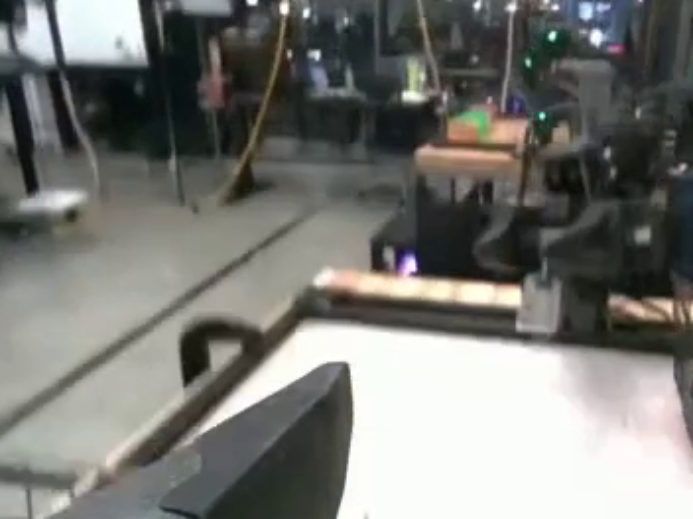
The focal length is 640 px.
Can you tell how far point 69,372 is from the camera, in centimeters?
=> Point 69,372 sits about 252.8 cm away.
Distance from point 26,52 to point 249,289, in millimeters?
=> About 2024 mm.
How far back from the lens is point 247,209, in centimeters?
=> It's 465.7 cm away.
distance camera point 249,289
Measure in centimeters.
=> Estimated at 325.4 cm.
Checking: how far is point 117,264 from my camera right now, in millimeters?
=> Somewhere near 3660 mm.
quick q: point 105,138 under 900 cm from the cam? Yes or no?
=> Yes
